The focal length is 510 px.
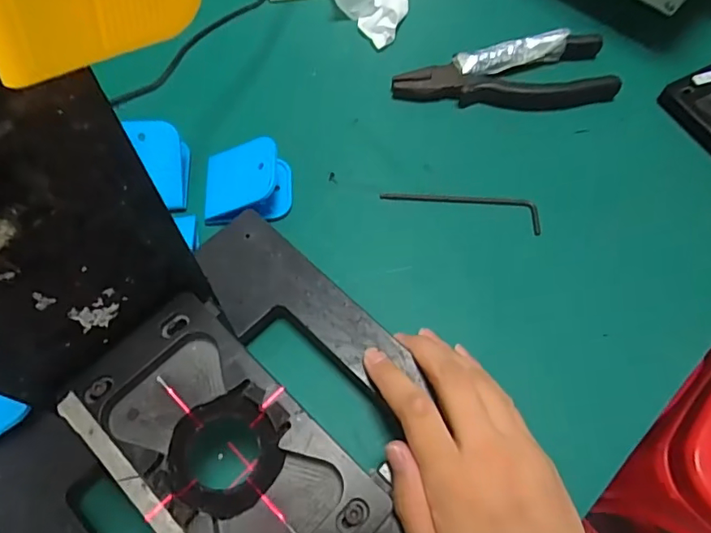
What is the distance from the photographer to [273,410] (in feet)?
0.687

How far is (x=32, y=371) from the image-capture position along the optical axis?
0.196 meters

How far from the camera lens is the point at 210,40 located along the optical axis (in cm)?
38.5

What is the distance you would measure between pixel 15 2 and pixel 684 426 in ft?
2.166

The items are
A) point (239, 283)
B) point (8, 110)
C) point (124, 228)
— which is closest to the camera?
point (8, 110)

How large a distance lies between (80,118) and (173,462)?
0.456 feet

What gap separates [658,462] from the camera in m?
0.565

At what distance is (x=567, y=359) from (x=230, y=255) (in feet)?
0.993

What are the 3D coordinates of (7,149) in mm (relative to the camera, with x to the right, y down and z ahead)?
(-90, -30, 132)

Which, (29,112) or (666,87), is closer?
(29,112)

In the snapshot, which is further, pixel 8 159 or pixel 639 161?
pixel 639 161

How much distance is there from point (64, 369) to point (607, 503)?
0.792 metres

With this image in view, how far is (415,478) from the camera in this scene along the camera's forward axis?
9.15 inches

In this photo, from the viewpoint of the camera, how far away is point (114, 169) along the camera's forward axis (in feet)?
0.530

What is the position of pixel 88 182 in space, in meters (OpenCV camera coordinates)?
(-0.082, -0.026, 0.157)

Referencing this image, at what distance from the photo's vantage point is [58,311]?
18.6 centimetres

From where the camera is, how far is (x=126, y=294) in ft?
0.684

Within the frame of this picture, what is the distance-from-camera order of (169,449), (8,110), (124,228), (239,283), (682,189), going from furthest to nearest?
(682,189), (239,283), (169,449), (124,228), (8,110)

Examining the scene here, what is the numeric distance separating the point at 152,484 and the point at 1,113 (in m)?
0.141

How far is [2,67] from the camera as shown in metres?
0.116

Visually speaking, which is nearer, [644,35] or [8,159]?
[8,159]

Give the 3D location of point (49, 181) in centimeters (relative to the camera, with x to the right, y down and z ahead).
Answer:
(-8.8, -2.4, 14.7)

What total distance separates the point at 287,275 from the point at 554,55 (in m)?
0.264
